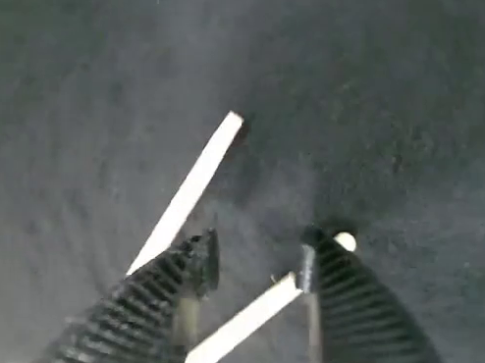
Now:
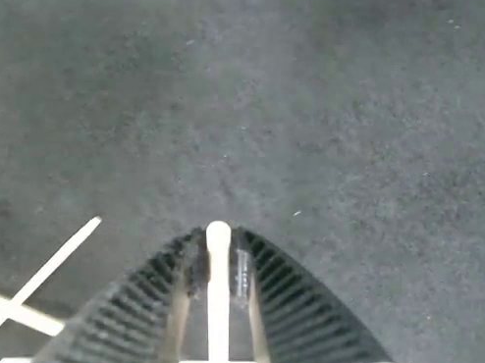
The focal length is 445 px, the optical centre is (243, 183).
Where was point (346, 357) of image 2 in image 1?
on the gripper
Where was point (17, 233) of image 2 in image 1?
out of view
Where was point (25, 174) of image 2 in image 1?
out of view
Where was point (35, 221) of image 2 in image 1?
out of view
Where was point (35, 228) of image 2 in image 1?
out of view
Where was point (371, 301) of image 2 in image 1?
out of view
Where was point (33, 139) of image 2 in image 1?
out of view
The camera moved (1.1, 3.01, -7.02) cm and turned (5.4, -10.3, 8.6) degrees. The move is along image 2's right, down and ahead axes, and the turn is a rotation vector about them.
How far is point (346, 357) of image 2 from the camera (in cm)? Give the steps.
Same point in image 1: it moves with the camera, so can't triangulate
Depth by eye ≈ 8.7 cm
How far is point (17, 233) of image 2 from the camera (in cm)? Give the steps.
Same point in image 1: out of view, so can't triangulate
Depth by eye ≈ 25.9 cm
